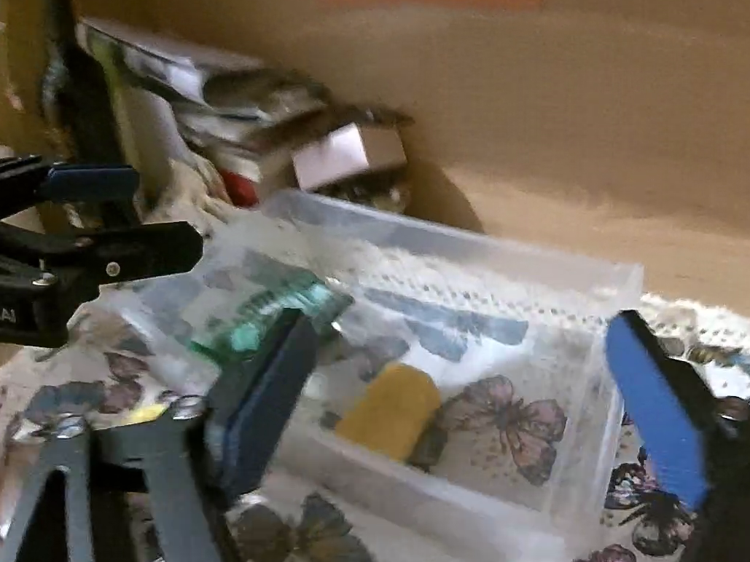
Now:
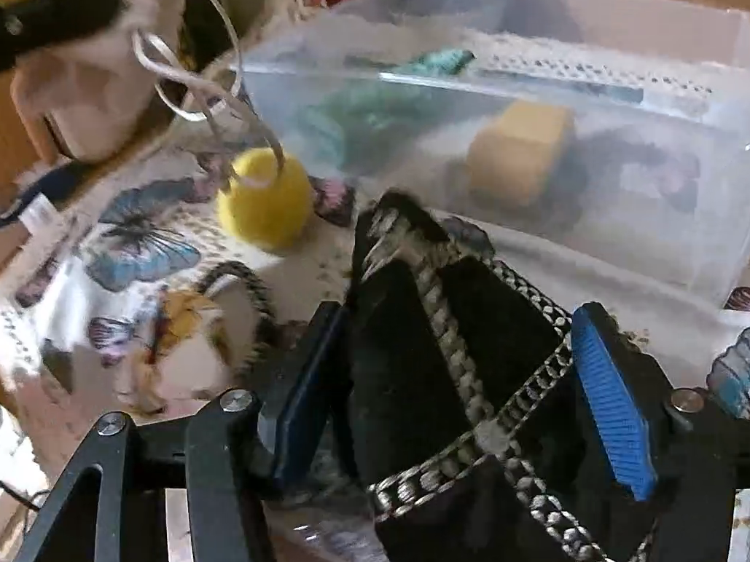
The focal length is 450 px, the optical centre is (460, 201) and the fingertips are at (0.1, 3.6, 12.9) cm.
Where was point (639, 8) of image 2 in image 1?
[525, 256]
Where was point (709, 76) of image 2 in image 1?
[599, 306]
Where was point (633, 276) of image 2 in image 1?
[475, 555]
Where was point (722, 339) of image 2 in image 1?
out of view
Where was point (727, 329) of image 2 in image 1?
out of view
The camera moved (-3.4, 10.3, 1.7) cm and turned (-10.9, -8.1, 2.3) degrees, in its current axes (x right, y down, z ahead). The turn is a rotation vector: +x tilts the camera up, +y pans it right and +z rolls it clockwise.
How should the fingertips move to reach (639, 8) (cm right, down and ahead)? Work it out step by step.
Match in image 1: (525, 256)
Lens distortion: too large to triangulate
Depth by eye ≈ 24.8 cm
Right of the camera ≈ 11.2 cm
Down from the camera ≈ -12.2 cm
Offset = (right, down, depth) - fingertips = (11.2, -12.2, 24.8) - (0.1, 3.6, 12.9) = (11.1, -15.8, 11.9) cm
Would closing now pinch that exact spot? no
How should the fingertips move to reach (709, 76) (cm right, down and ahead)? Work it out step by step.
Match in image 1: (599, 306)
Lens distortion: too large to triangulate
Depth by eye ≈ 27.6 cm
Right of the camera ≈ 17.7 cm
Down from the camera ≈ -8.9 cm
Offset = (right, down, depth) - fingertips = (17.7, -8.9, 27.6) - (0.1, 3.6, 12.9) = (17.6, -12.5, 14.7) cm
Would closing now pinch that exact spot? no
